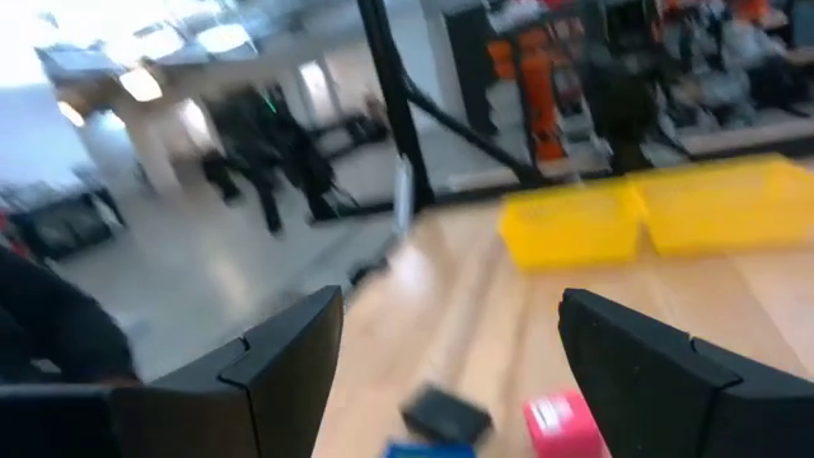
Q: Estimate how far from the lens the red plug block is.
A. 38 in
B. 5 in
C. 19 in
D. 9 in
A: D
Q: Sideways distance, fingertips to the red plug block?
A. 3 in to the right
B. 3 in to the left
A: A
